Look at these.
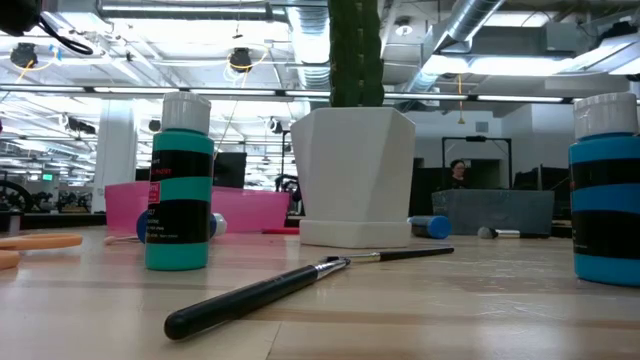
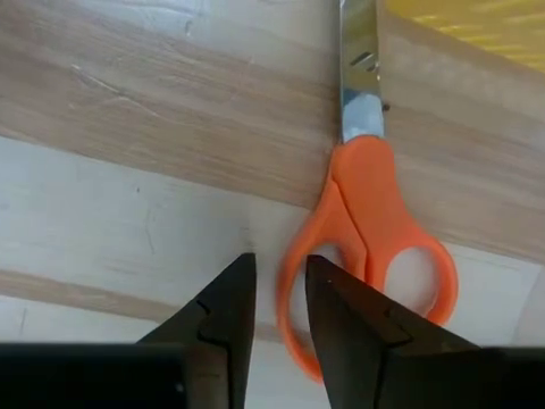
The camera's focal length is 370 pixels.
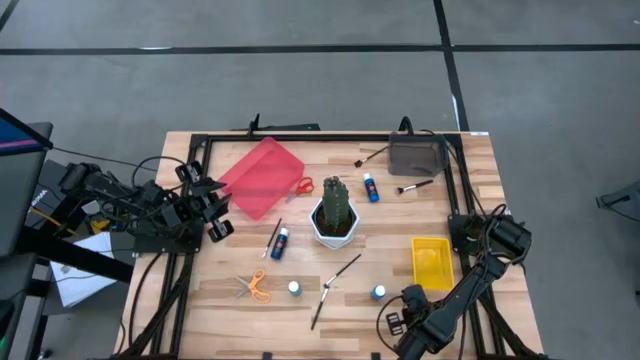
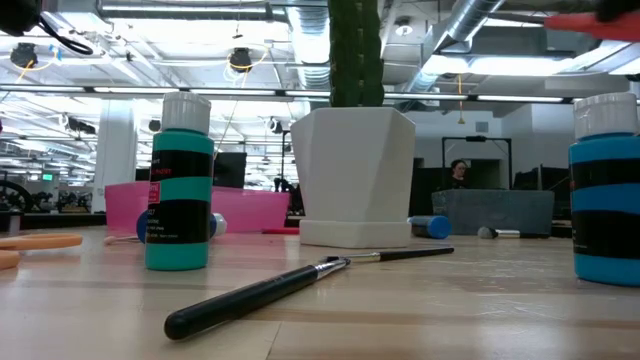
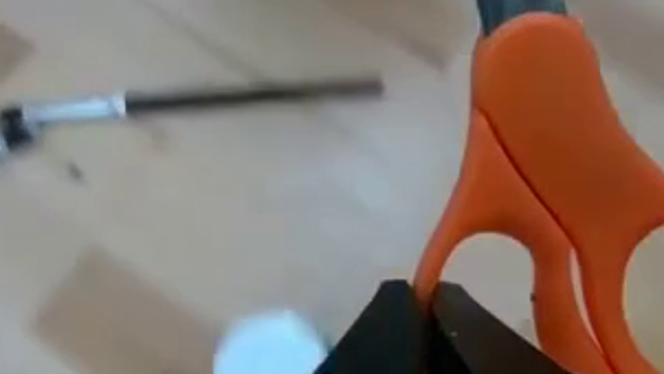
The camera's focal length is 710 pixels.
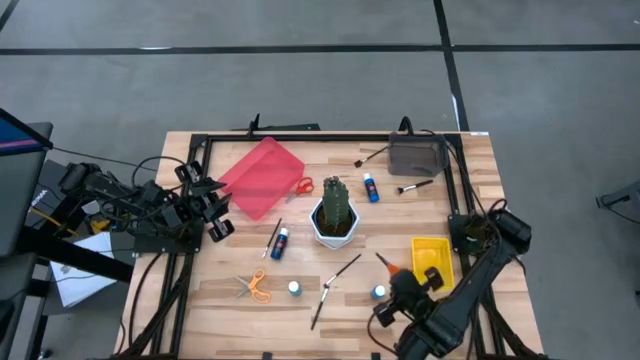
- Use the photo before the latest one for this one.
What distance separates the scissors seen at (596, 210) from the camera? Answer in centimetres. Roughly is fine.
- 10 centimetres
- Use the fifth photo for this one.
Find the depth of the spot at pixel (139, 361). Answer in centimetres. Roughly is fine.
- 26 centimetres
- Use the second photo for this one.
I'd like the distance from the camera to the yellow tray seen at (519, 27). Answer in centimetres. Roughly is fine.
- 11 centimetres
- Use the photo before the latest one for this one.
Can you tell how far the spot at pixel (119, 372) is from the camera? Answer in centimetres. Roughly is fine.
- 26 centimetres
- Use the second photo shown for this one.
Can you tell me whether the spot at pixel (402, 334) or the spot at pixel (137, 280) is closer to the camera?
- The spot at pixel (402, 334)
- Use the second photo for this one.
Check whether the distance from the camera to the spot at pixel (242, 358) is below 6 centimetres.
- No
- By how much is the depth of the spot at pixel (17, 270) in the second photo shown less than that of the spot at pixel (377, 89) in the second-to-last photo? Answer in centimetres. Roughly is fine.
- 20 centimetres
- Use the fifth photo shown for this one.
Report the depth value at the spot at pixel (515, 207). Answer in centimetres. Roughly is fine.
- 10 centimetres
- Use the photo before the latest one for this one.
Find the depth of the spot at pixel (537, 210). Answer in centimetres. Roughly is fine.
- 10 centimetres
